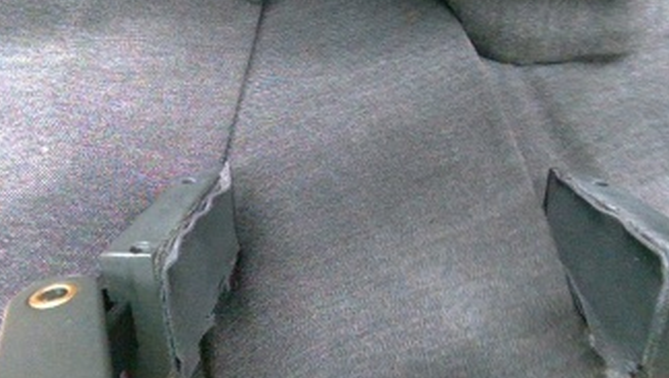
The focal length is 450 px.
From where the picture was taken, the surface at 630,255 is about 75 mm away.
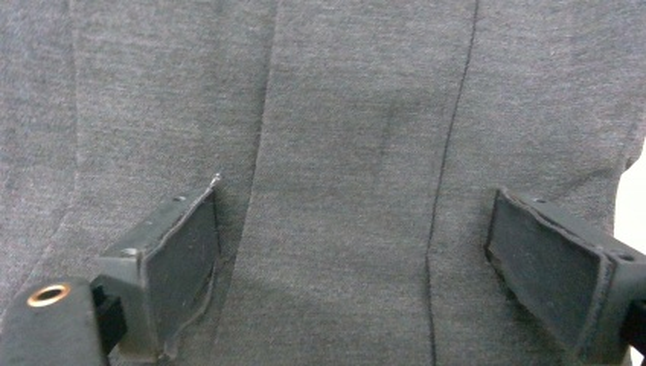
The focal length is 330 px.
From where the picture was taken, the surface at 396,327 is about 99 mm away.
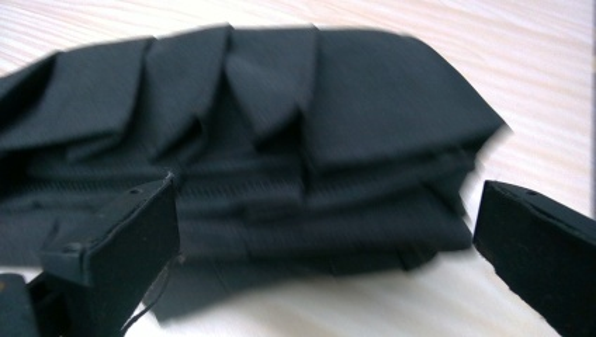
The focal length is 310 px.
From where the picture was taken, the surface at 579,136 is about 229 mm away.
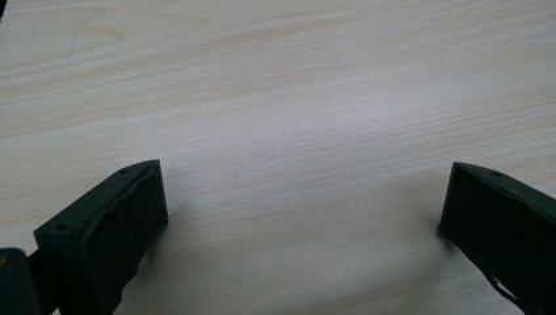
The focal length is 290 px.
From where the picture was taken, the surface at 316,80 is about 144 mm away.
